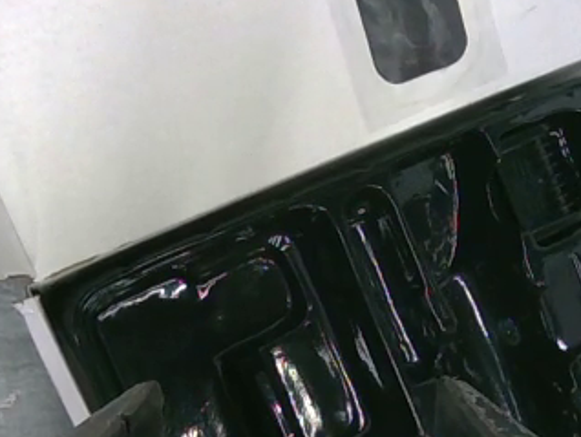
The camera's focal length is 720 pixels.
Q: what depth is point (274, 119) at
Measure in cm. Digits only.
A: 26.0
Q: If you stretched a string from point (42, 86) straight to point (307, 227), how long would it be, in cm? Digits only.
A: 11.1
Q: Checking: how far is point (141, 24) from point (274, 119), in cm? Digits only.
A: 5.4
